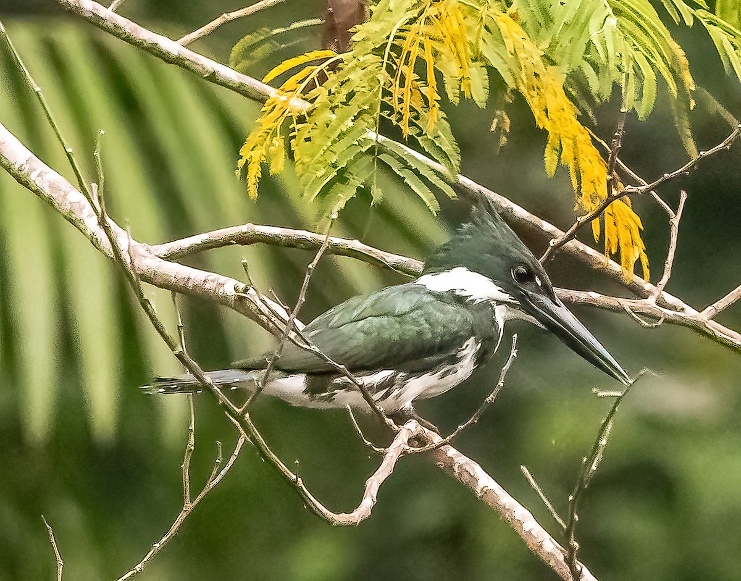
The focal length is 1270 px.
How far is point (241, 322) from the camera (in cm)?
70.1
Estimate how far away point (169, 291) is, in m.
0.716
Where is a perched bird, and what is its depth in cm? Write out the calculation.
Position in the image: (418, 328)
Endpoints: (147, 391), (551, 287)
Size in pixels = sqrt((551 - 147)**2 + (391 - 287)**2) = 417 px
Real size ~ 23.0 cm
Depth = focal length * real size / size in pixels = 1270 * 23.0 / 417 = 70.0 cm
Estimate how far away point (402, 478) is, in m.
0.716
